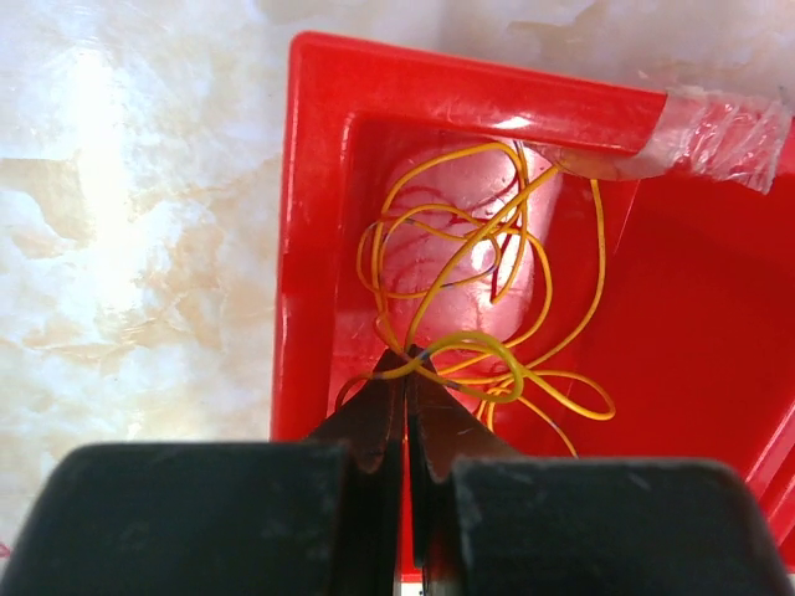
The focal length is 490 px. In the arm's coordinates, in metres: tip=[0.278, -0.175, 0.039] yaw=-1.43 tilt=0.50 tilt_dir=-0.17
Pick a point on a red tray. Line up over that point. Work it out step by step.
Red tray: pixel (688, 340)
Spot straight below the gripper: (396, 328)
Error right in the image ≈ 0.076 m
Error up in the image ≈ 0.011 m, after correcting for the viewing angle (in raw pixels, the point is below the landing spot)
Image right, in the arm's axes = (cos(yaw), sin(yaw)) = (cos(-1.43), sin(-1.43)) = (0.140, -0.990)
Image up, in the arm's axes = (-sin(yaw), cos(yaw)) = (0.990, 0.140)
Move = error right × image right + error up × image up = 0.076 × (0.140, -0.990) + 0.011 × (0.990, 0.140) = (0.022, -0.074) m
Goal = tip + move = (0.278, -0.175) + (0.022, -0.074) = (0.300, -0.249) m
Distance to move = √(0.022² + (-0.074)²) = 0.077 m
Already lined up (within 0.02 m)? 0.077 ≥ 0.02, so no
